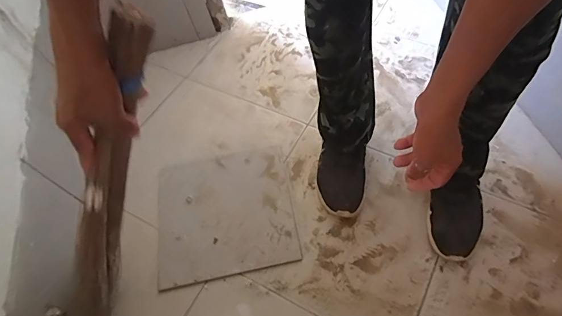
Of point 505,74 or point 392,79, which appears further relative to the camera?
point 392,79

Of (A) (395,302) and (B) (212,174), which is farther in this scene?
(B) (212,174)

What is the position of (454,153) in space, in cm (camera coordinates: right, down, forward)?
(23.2, -0.6, 47.8)

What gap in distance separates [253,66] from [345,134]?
1.678 feet

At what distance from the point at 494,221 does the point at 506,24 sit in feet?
1.844

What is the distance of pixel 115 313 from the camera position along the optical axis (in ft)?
2.660

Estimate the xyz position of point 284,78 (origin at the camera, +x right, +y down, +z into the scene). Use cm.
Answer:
(1.3, -24.4, 114.2)

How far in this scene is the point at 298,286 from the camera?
0.796 m

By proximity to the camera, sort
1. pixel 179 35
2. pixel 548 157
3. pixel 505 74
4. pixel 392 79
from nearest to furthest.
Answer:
pixel 505 74 → pixel 548 157 → pixel 392 79 → pixel 179 35

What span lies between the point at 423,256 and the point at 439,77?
48.9 centimetres

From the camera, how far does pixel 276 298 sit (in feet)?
2.596

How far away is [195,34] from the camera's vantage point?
125.7 cm

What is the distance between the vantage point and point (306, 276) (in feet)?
2.642

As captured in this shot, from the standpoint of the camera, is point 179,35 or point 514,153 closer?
point 514,153

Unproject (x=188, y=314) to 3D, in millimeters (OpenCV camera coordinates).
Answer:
(-194, 333, 805)

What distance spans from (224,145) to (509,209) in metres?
0.732

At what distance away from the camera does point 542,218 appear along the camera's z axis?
2.646 feet

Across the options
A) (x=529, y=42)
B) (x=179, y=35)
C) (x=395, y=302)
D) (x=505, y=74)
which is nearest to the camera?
(x=529, y=42)

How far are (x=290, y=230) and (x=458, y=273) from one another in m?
0.376

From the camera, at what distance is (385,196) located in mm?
871

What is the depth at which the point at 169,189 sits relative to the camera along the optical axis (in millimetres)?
967

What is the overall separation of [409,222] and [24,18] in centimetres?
100.3

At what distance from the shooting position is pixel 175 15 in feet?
3.765
